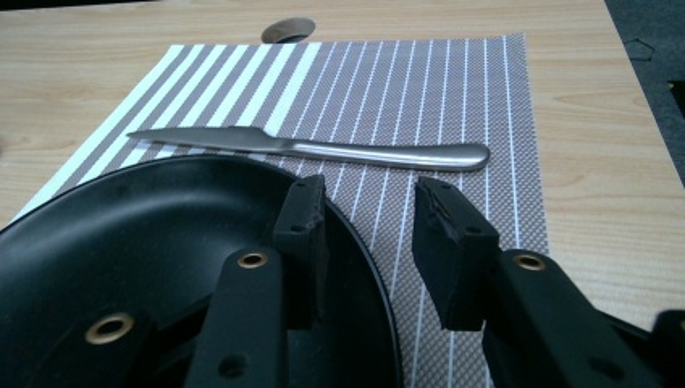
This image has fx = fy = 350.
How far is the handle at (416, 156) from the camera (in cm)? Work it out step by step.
Actual size ≈ 11.2 cm
Opposite edges: (288, 154), (488, 158)
Apparent size = √((488 - 288)² + (158 - 154)²) = 200 px
Distance from the camera = focal length × actual size / apparent size = 350 × 11.2 / 200 = 19.6 cm
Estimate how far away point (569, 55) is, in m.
0.23
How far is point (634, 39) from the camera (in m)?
1.23
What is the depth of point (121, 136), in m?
0.26
